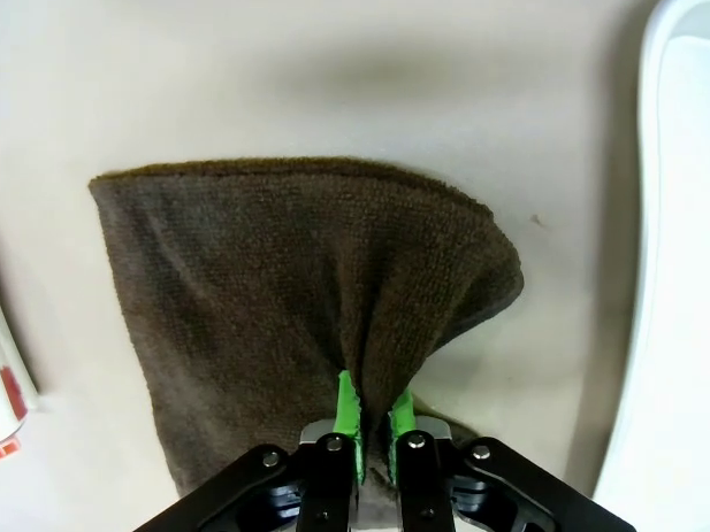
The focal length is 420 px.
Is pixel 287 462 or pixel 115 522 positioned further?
pixel 115 522

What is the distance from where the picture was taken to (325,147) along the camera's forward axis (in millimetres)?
131

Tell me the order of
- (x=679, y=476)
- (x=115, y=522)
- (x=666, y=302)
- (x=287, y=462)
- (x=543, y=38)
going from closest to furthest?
(x=287, y=462) < (x=543, y=38) < (x=666, y=302) < (x=679, y=476) < (x=115, y=522)

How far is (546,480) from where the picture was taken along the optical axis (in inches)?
3.12

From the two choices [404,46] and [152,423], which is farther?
[152,423]

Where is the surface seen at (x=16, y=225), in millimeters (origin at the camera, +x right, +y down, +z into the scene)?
(-156, -19, 149)

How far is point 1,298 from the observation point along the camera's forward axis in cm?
16.2

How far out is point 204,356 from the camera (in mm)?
148

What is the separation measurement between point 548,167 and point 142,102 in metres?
0.143

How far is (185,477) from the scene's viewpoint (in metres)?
0.180

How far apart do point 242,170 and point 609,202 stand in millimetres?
127

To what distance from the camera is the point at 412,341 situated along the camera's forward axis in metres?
0.122

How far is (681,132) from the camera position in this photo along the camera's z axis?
0.377 feet

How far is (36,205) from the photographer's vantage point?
0.474 feet

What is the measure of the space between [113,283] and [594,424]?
0.217 m

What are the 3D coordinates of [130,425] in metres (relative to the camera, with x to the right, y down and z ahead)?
(-0.112, 0.079, 0.178)

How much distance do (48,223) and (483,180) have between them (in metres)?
0.175

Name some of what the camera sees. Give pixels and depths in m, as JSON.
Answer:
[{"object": "cloth", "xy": [292, 277], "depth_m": 0.134}]
